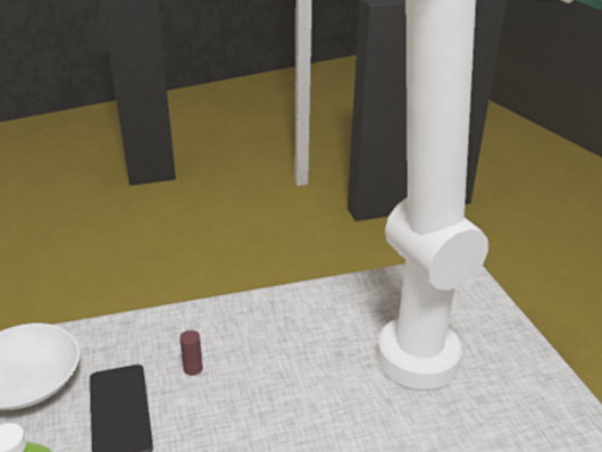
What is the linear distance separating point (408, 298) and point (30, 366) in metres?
0.490

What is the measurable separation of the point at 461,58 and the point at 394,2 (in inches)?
66.94

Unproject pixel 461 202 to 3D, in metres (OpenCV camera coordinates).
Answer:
(0.172, -0.025, 0.727)

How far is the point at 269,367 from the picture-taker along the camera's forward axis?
2.867ft

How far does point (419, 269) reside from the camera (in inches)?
29.77

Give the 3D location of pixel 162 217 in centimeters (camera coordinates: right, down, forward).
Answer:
(-54.9, -3.4, 266.9)

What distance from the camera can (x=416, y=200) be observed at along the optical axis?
0.725 metres

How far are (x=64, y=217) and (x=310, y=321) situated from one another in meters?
1.969

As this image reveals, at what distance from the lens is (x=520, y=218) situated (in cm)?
269.2

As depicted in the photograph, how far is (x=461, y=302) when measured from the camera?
0.987m

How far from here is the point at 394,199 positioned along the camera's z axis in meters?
2.648

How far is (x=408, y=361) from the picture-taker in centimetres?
83.8

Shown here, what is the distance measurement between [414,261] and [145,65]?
6.871ft

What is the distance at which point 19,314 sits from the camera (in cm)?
217.9

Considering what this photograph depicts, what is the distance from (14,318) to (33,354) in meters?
1.412

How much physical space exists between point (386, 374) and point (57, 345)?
0.430 metres

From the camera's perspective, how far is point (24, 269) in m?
2.375

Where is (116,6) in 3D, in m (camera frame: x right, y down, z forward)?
(-0.679, -0.809, 2.458)
